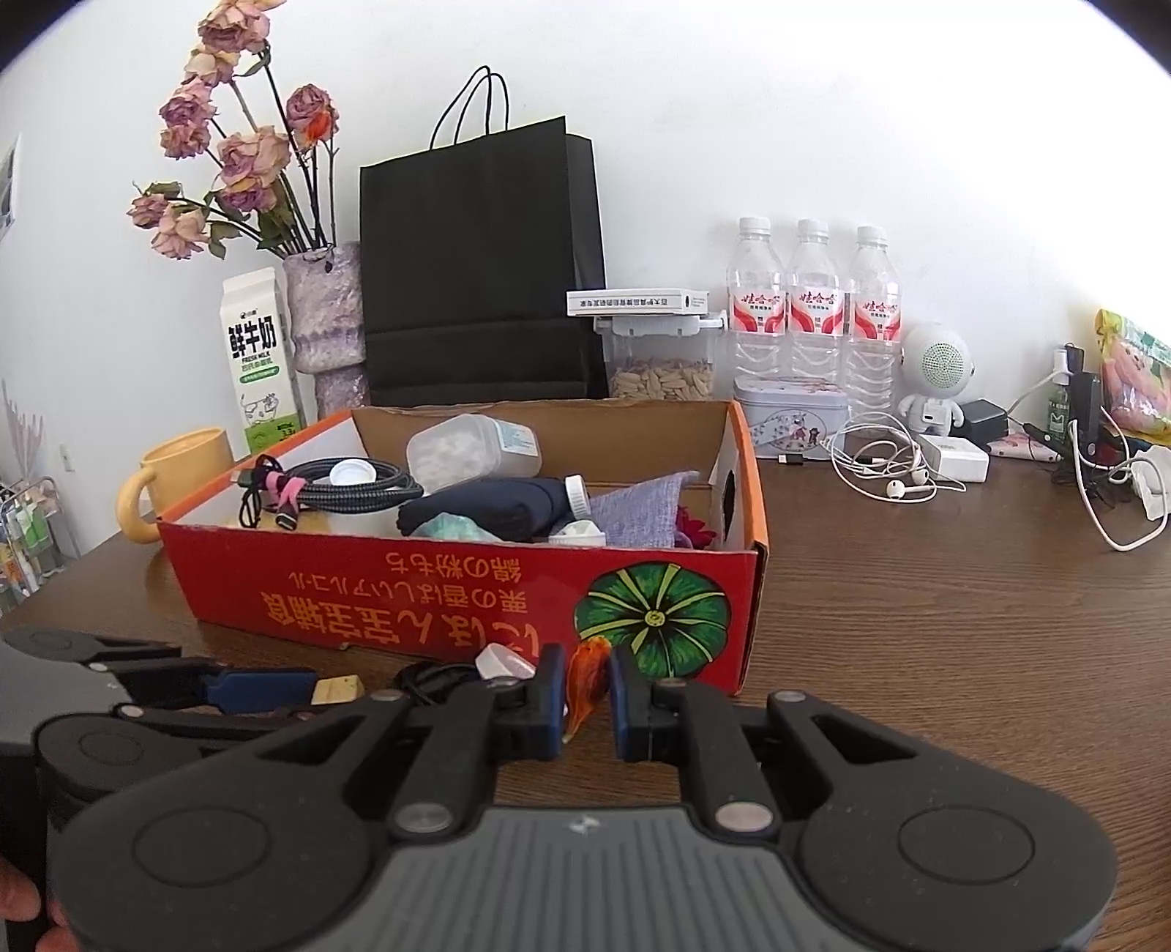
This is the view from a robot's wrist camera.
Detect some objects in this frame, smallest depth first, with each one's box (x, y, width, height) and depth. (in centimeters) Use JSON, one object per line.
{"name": "red cardboard box", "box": [160, 401, 608, 292], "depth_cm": 19.9}
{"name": "translucent plastic jar", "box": [406, 414, 136, 80], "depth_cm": 35.4}
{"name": "yellow mug", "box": [116, 428, 119, 116], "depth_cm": 38.4}
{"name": "white wired earphones", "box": [820, 412, 146, 92], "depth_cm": 44.4}
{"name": "white robot figurine", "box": [897, 324, 78, 112], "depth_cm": 45.3}
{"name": "clear plastic bottle", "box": [845, 226, 56, 192], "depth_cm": 48.0}
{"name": "clear plastic bottle", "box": [786, 219, 59, 165], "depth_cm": 48.1}
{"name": "translucent plastic jar", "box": [594, 314, 133, 87], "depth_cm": 48.2}
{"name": "black paper bag", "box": [361, 117, 246, 289], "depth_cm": 48.5}
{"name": "clear plastic bottle", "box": [727, 217, 60, 161], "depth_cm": 49.9}
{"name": "marbled flower vase", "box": [284, 242, 86, 176], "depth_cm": 52.5}
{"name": "milk carton", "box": [221, 267, 84, 187], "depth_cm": 52.7}

